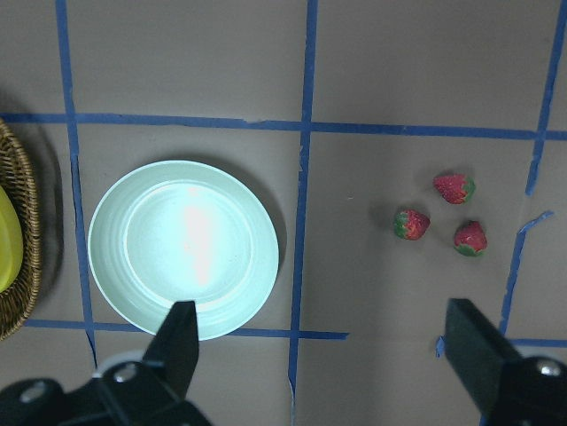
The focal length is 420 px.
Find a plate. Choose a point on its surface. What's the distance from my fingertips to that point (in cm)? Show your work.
Where the fingertips would meet: pixel (320, 312), depth: about 15.9 cm
Plate: pixel (180, 232), depth: about 44.3 cm
Ahead = object depth - fingertip depth = 44.3 - 15.9 = 28.4 cm
Right of the fingertips: about -12.9 cm
Down from the fingertips: about -1.5 cm
Straight-line distance = sqrt(ahead^2 + right^2 + down^2) = sqrt(28.4^2 + (-12.9)^2 + (-1.5)^2) = 31.2 cm
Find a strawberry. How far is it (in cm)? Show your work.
Location: (455, 188)
Edge pixels: (454, 174), (454, 203)
Size in pixels = 203 - 174 = 29 px
True size: about 2.9 cm
Distance = focal length * true size / size in pixels = 420 * 2.9 / 29 = 42.0 cm
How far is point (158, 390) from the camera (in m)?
0.094
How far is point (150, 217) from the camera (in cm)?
43.8
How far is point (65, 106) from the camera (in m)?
0.416
